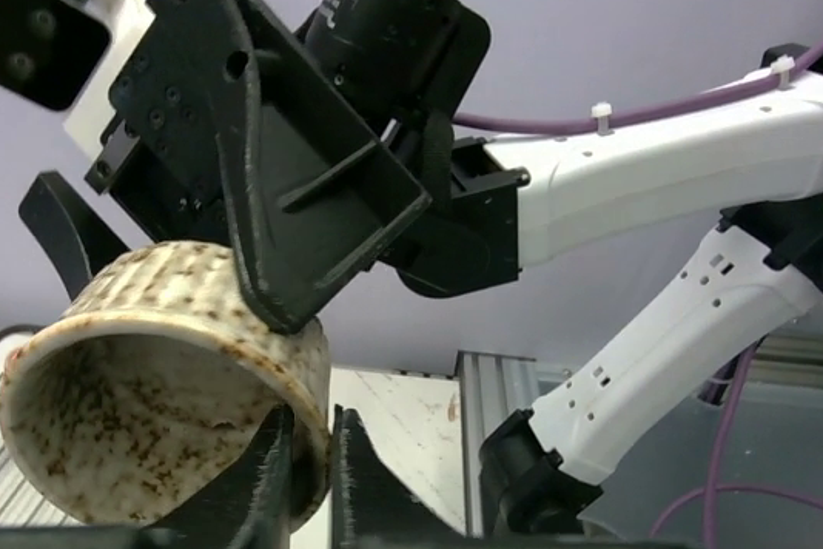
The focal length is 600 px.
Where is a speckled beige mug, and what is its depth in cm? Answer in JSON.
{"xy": [137, 397], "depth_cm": 16.2}
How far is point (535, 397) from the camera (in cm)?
72.4
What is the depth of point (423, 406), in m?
0.712
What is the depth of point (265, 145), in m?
0.161
